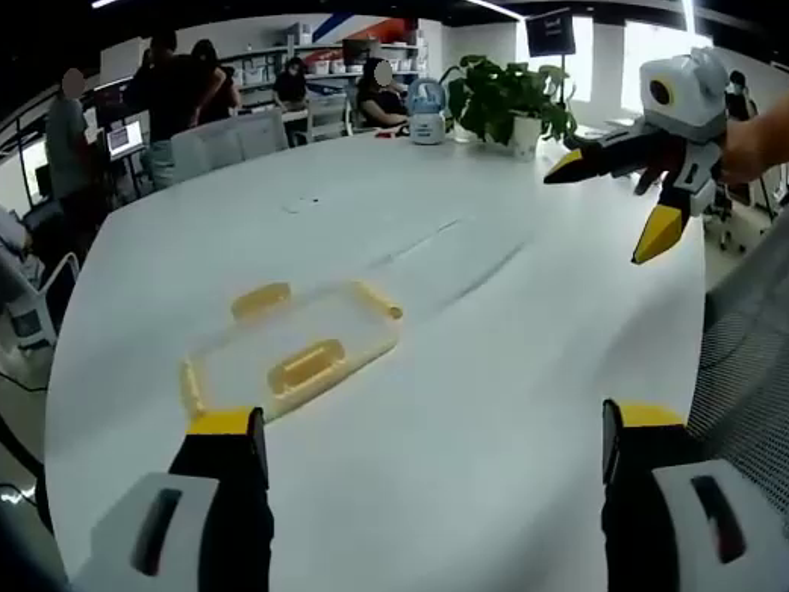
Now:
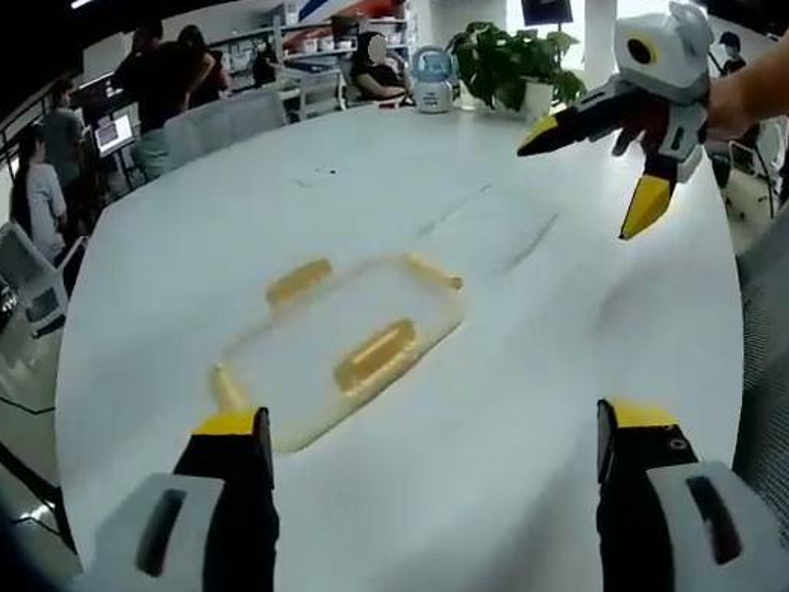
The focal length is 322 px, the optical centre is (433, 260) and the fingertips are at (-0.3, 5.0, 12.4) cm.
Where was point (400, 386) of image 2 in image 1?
[327, 397]
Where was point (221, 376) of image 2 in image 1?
[188, 372]
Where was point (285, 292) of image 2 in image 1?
[247, 309]
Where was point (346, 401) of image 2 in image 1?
[278, 403]
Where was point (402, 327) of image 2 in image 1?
[329, 346]
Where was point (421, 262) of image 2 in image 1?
[369, 291]
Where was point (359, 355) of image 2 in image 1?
[290, 364]
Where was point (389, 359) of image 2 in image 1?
[318, 372]
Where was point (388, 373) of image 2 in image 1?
[317, 383]
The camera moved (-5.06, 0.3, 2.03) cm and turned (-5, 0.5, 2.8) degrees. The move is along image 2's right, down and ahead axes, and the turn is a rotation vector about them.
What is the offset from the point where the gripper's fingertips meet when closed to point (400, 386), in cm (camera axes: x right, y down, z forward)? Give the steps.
Match in image 1: (327, 397)
Lens distortion: too large to triangulate
Depth ≈ 18.9 cm
Right of the camera ≈ -2.1 cm
Down from the camera ≈ 7.9 cm
From the fingertips = (right, down, depth) - fingertips = (-2.1, 7.9, 18.9) - (-0.3, 5.0, 12.4) = (-1.8, 2.9, 6.5) cm
Between the fingers? no
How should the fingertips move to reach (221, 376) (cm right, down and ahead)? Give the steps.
Match in image 1: (188, 372)
Lens distortion: too large to triangulate
Depth ≈ 17.2 cm
Right of the camera ≈ -14.3 cm
Down from the camera ≈ 7.8 cm
From the fingertips = (right, down, depth) - fingertips = (-14.3, 7.8, 17.2) - (-0.3, 5.0, 12.4) = (-14.0, 2.8, 4.8) cm
Between the fingers? no
